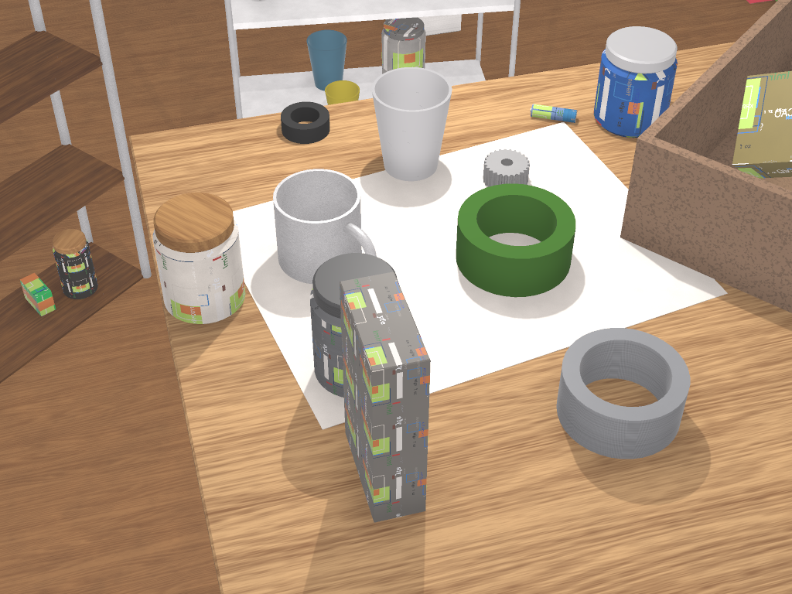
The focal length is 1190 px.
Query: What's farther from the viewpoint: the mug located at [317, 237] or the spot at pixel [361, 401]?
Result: The mug located at [317, 237].
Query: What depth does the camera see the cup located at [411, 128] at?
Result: 119 cm.
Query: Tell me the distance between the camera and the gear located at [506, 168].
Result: 123 cm.
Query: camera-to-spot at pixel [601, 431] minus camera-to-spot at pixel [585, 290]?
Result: -16 cm.
